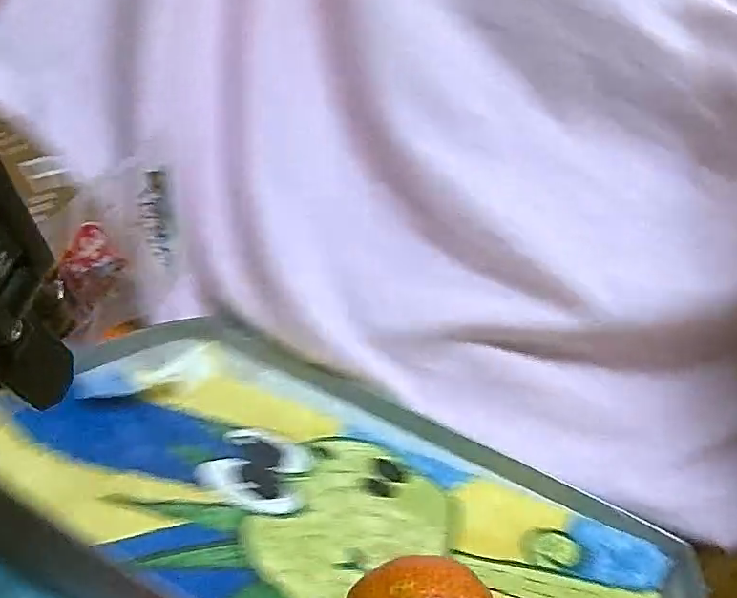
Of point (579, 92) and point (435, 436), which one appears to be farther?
point (579, 92)

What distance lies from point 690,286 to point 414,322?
18.9cm

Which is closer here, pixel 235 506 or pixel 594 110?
pixel 235 506

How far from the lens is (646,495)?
41.8 centimetres

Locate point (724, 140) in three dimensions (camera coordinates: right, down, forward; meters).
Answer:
(0.258, -0.129, 0.475)

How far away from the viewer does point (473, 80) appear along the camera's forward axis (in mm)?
491

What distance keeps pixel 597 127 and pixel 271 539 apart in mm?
361

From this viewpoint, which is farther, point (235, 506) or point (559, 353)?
point (559, 353)

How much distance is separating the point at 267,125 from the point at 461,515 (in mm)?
293

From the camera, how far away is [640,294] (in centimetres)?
44.7

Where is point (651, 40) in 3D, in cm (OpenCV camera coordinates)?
(20.0, -20.0, 47.1)

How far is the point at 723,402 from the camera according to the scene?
17.74 inches

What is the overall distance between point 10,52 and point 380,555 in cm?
47.3

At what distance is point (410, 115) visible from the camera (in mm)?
483

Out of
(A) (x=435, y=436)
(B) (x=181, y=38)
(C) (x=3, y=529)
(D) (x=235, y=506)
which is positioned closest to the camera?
(C) (x=3, y=529)

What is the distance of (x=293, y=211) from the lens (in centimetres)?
47.6

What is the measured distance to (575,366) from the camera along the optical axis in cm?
45.7

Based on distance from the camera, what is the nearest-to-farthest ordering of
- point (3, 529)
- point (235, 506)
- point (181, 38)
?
point (3, 529) < point (235, 506) < point (181, 38)

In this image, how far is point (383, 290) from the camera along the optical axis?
18.34 inches

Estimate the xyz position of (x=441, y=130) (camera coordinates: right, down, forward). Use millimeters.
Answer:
(48, -118, 481)

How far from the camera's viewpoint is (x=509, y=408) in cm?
44.9

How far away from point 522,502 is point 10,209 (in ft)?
1.20

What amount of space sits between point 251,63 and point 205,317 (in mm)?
187
